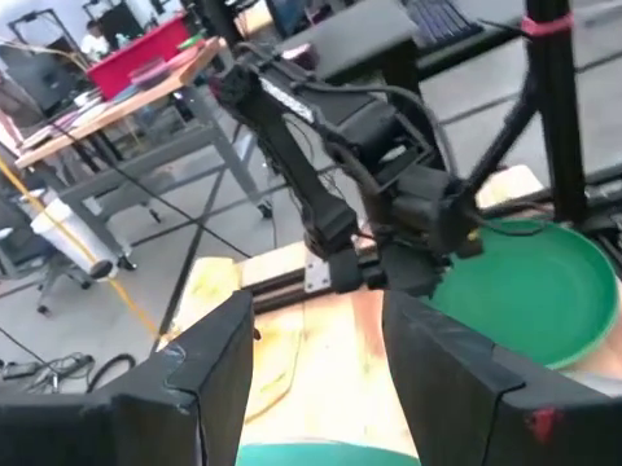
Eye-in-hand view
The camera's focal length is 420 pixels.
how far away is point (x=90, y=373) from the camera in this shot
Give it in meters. Approximately 2.313m
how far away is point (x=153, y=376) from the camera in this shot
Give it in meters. Approximately 0.061m
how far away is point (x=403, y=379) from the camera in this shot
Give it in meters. Approximately 0.101m
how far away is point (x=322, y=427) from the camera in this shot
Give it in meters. Approximately 0.575m
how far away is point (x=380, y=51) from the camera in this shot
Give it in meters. Approximately 1.051m
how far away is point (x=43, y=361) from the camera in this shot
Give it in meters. Approximately 2.579m
